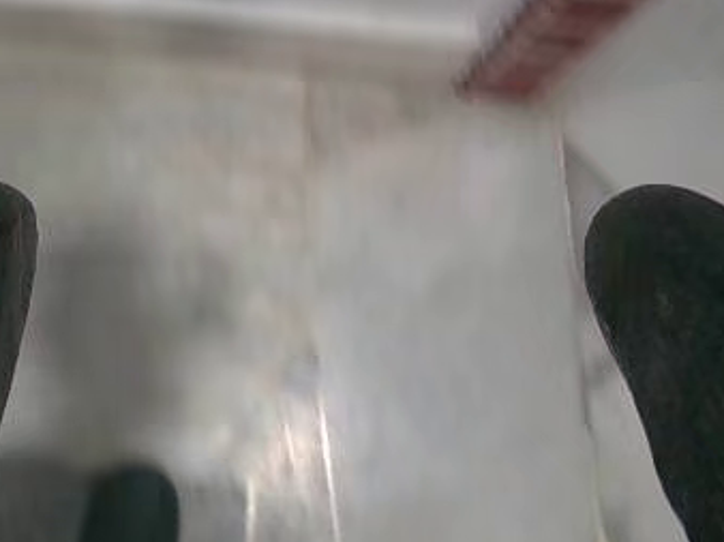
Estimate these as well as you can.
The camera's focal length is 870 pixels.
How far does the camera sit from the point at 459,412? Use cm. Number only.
68.3
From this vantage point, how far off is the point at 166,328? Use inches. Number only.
25.4
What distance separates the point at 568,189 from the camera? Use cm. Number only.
73.2
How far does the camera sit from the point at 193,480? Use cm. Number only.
63.4
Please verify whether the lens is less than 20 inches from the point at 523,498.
No.
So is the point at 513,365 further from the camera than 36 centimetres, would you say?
Yes.
